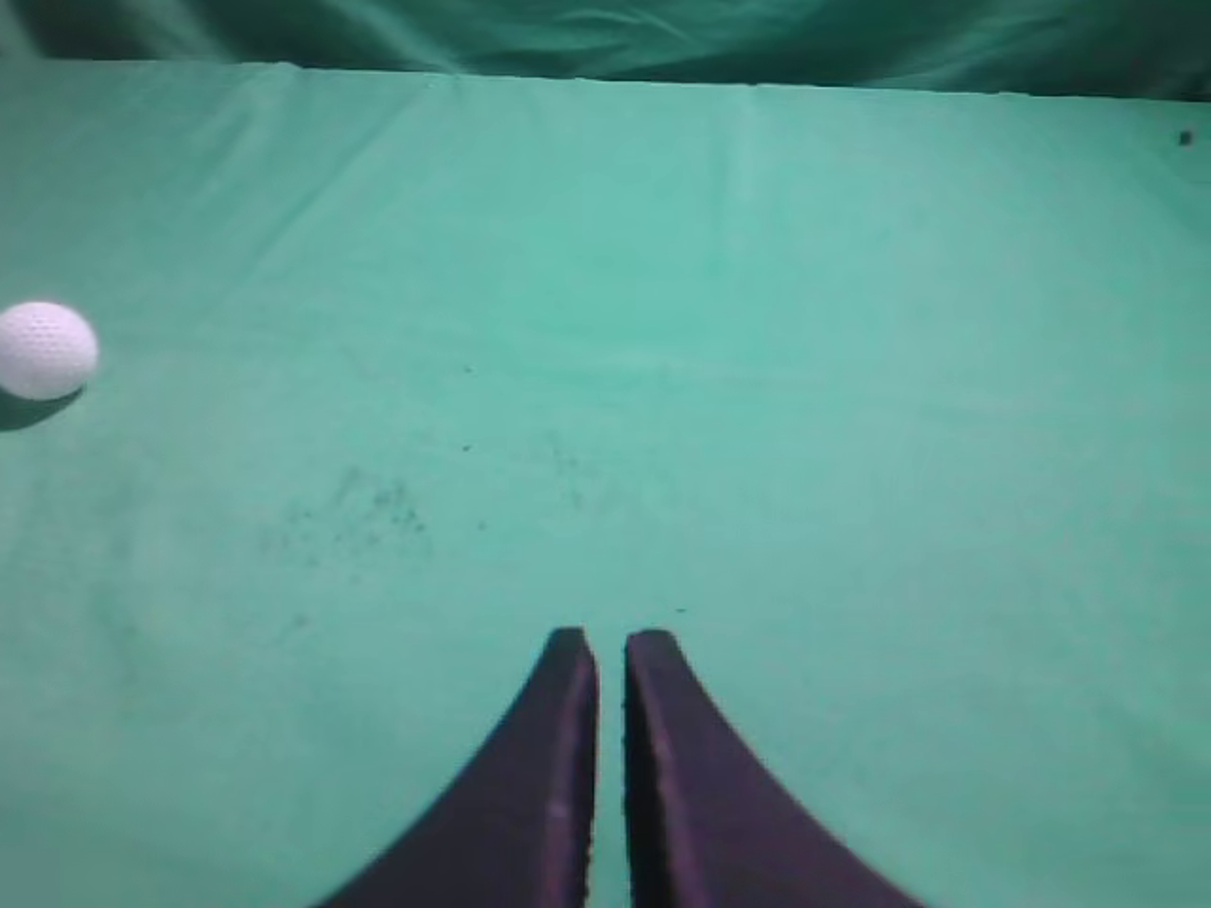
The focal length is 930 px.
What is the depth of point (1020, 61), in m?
0.616
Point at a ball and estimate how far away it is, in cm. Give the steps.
Pixel: (48, 341)
Edge pixels: (49, 303), (49, 400)
Span in pixels = 400 - 303 = 97 px
True span ≈ 3.9 cm
Depth = focal length × true span / span in pixels = 930 × 3.9 / 97 = 37.4 cm
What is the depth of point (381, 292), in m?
0.457
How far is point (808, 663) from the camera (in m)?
0.279
